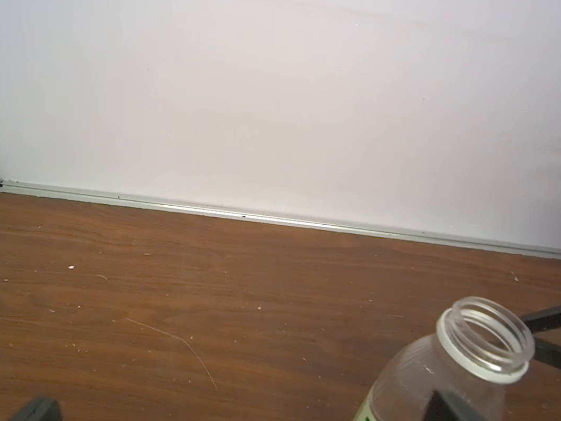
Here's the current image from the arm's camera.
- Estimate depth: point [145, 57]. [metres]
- Approximately 0.447 metres.
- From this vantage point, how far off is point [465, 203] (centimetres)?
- Approximately 62.1 centimetres.
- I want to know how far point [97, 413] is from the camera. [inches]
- Approximately 11.4 inches.
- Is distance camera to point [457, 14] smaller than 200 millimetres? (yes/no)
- No.
